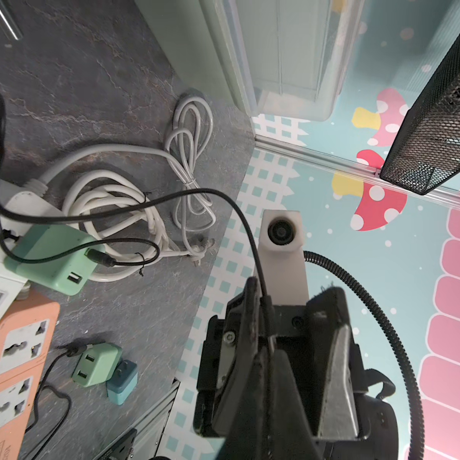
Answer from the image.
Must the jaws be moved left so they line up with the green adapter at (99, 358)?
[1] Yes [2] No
1
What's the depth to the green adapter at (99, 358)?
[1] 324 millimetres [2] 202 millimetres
1
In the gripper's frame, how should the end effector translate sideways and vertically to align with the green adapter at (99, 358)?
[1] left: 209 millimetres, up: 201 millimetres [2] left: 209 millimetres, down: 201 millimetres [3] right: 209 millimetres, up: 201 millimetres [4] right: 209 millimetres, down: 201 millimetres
2
